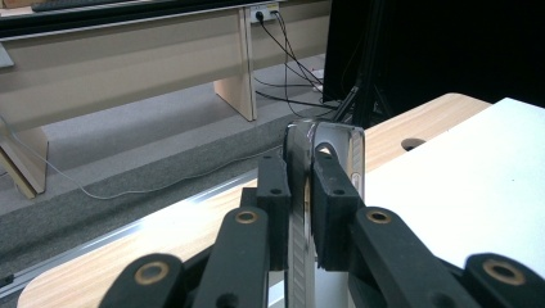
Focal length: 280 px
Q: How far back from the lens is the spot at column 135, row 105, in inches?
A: The spot at column 135, row 105 sits about 80.5 inches away.
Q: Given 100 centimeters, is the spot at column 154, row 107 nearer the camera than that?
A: No
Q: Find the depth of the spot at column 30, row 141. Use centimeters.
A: The depth is 148.2 centimeters.
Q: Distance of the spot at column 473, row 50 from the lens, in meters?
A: Looks like 1.014 meters.
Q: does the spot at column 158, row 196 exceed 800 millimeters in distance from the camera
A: Yes
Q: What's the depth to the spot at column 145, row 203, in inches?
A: Roughly 50.6 inches from the viewpoint.
